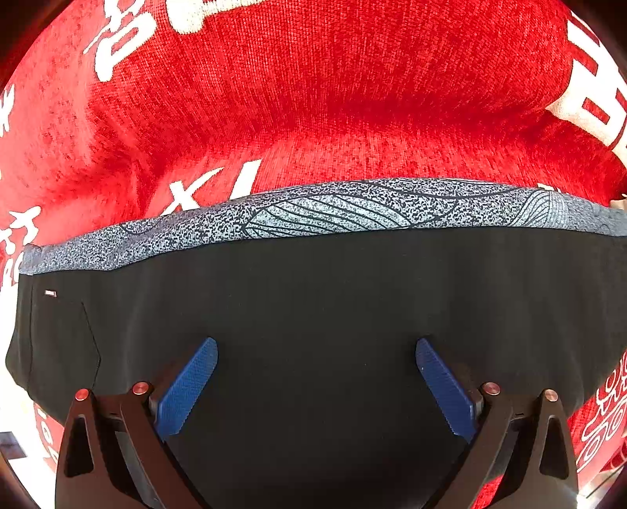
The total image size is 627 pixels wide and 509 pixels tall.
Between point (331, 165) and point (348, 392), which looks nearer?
point (348, 392)

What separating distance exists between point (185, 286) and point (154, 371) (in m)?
0.069

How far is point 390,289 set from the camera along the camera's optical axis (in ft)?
0.432

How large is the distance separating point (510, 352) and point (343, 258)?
125 mm

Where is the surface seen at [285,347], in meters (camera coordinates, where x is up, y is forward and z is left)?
(-0.046, 0.129, 0.017)

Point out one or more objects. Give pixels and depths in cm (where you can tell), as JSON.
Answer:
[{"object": "tiny tag", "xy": [50, 293]}, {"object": "pants", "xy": [313, 297], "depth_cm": 13.6}, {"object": "waistband", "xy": [336, 211]}]

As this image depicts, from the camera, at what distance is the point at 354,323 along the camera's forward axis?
12.8 centimetres

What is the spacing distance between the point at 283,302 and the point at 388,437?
0.324 ft

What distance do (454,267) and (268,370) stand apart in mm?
125

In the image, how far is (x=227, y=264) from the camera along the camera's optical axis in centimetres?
15.1

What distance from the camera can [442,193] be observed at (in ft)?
0.424

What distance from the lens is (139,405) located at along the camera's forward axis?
0.056 m

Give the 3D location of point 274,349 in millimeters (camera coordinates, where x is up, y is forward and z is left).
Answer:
(-47, 129, 23)

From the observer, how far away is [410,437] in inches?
3.94

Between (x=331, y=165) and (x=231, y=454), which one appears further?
(x=331, y=165)

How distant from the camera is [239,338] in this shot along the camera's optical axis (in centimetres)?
13.4

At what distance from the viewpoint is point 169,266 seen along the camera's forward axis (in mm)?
158
